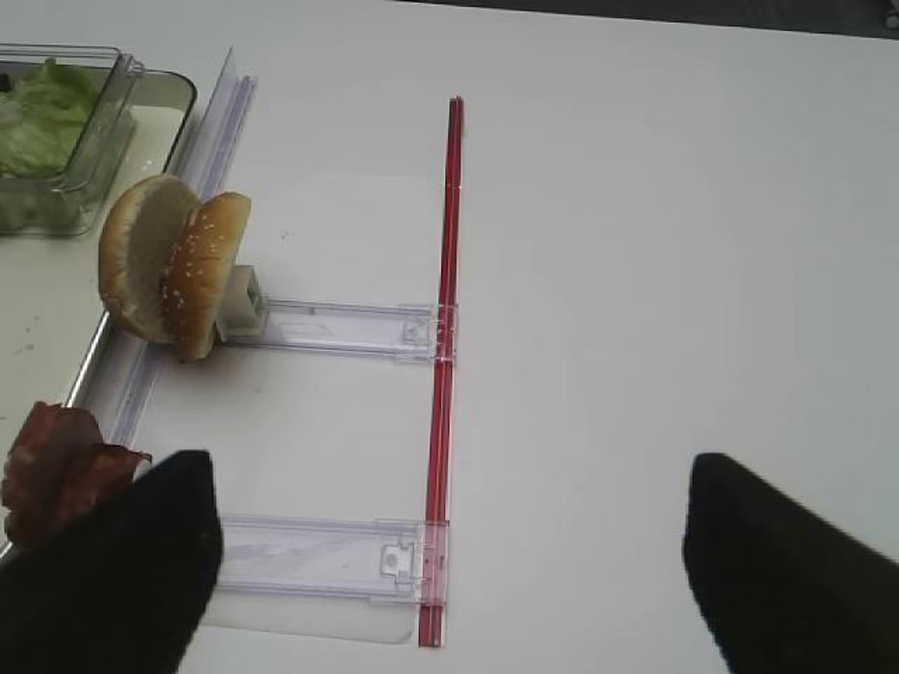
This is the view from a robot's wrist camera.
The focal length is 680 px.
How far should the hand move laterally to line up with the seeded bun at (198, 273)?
Should be 11.9 centimeters left.
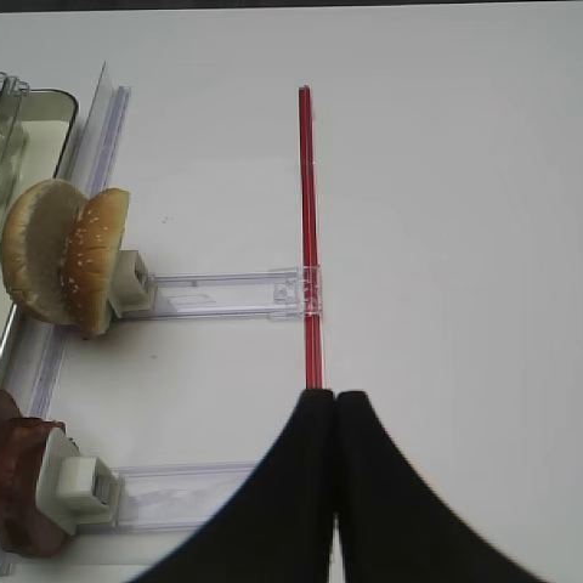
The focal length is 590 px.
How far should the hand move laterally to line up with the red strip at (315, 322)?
Should be 1.2 centimeters left.
